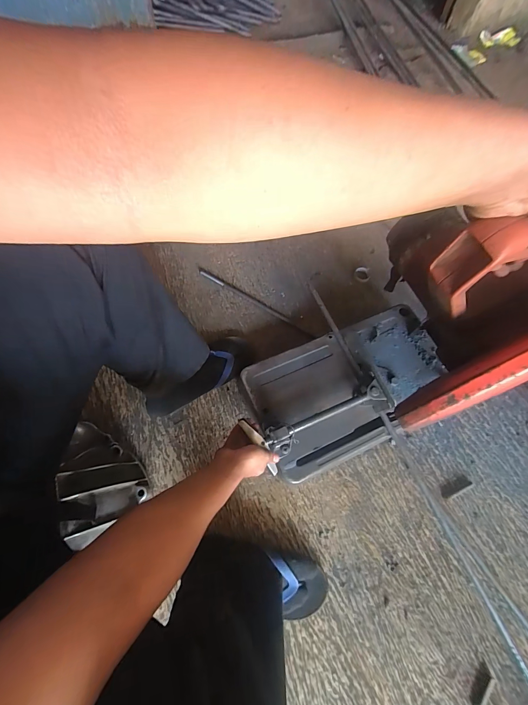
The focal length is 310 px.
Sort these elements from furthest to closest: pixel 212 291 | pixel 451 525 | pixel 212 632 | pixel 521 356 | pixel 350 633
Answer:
1. pixel 212 291
2. pixel 451 525
3. pixel 350 633
4. pixel 212 632
5. pixel 521 356

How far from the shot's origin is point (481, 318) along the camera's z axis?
15.13 inches

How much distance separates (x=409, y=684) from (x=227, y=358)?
0.669 m

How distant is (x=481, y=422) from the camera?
70.8 centimetres

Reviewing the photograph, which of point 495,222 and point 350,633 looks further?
point 350,633

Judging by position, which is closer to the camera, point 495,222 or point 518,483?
point 495,222

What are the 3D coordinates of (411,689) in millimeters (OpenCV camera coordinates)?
(253, 576, 525)

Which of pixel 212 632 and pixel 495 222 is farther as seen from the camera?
pixel 212 632

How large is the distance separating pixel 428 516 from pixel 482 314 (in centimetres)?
45.8

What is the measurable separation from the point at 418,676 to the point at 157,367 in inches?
27.32

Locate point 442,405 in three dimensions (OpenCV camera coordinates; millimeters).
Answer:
(164, 49, 283)

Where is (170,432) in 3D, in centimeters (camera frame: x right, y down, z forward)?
(-20.4, 17.5, 66.7)

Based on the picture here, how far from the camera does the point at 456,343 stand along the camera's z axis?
41.1cm

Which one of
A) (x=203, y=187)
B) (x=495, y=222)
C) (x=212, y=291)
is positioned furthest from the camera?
(x=212, y=291)

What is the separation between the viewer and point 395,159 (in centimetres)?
15.1

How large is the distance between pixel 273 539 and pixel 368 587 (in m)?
0.194

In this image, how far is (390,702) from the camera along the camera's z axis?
51.7 centimetres

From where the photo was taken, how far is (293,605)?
53.7 centimetres

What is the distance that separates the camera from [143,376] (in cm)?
49.6

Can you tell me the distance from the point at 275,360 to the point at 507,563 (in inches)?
23.72

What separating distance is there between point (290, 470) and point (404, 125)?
55.0 cm

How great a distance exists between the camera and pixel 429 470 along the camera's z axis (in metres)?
0.662

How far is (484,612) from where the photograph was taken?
571 millimetres
